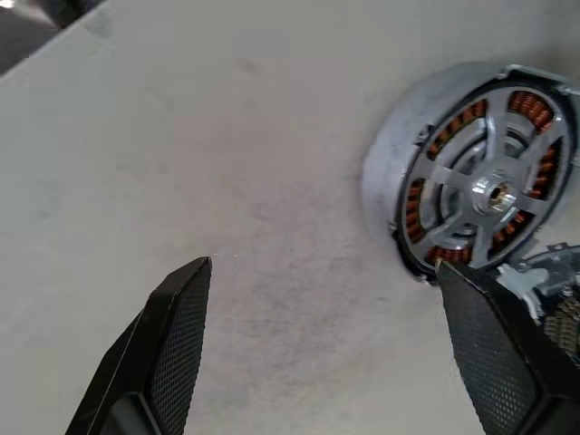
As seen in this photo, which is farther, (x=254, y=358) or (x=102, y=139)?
(x=254, y=358)

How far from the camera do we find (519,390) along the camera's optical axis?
6.5 cm

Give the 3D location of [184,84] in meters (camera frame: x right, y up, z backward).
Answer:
(-0.037, 0.047, -0.129)

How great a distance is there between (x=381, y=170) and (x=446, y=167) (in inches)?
1.02

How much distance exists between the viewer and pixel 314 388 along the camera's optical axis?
224mm

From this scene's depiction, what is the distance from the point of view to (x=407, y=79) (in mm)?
154

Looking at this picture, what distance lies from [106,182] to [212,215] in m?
0.043

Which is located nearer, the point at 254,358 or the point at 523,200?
the point at 523,200

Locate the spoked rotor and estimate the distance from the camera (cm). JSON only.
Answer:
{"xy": [489, 191], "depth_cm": 15.0}

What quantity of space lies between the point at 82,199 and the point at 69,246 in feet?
0.066

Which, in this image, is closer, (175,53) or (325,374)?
(175,53)

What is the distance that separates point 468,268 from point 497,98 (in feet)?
0.249

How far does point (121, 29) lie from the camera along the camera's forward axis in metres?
0.112

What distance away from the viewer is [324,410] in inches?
9.33

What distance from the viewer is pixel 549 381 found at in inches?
2.38

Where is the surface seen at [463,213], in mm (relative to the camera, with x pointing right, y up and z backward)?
(77, 1, -153)

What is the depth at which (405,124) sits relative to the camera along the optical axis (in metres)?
0.149

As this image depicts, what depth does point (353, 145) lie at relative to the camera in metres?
0.161
